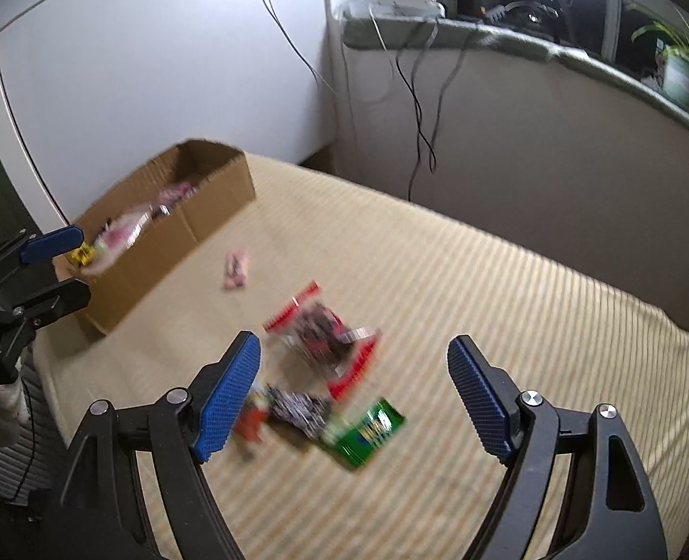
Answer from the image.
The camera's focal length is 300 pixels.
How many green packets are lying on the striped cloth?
There is one green packet.

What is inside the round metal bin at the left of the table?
It's a rectangular cardboard box, holding small packets

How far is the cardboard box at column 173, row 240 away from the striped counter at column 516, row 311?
About 13.1 inches

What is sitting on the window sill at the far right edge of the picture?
A potted plant

